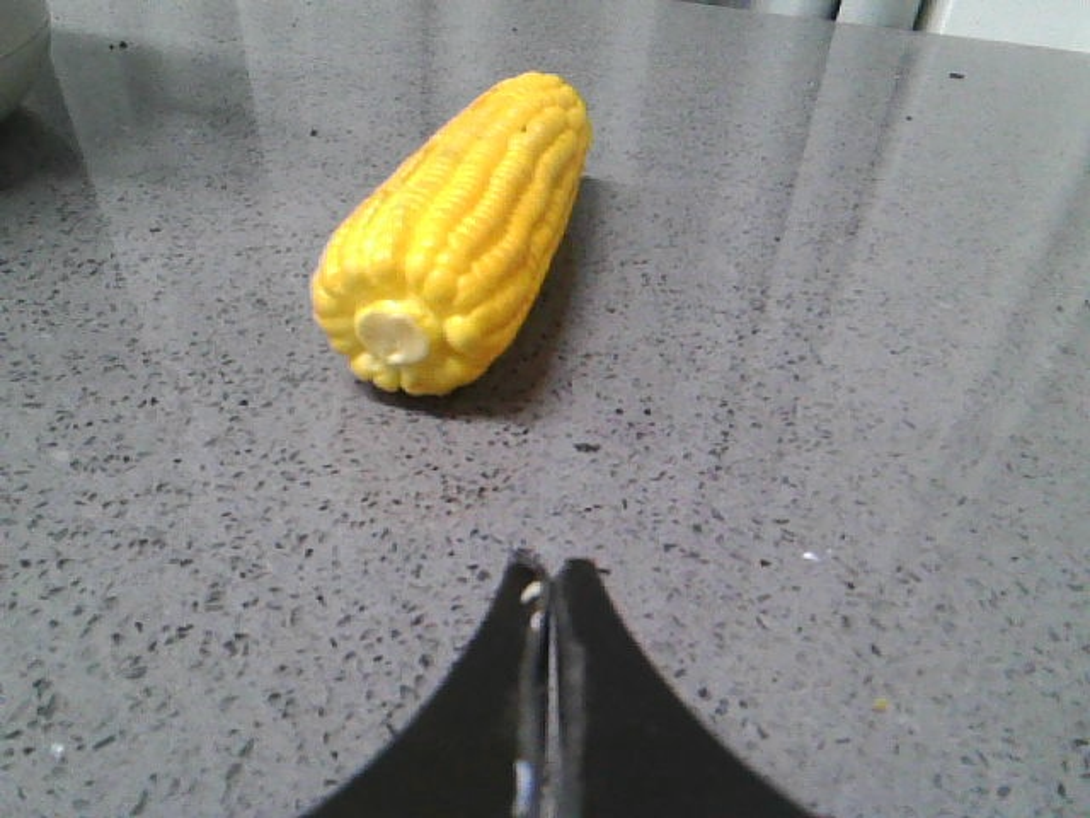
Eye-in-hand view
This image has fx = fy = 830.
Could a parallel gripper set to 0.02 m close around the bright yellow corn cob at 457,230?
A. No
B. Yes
A
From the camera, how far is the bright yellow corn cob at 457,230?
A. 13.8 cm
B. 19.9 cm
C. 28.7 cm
B
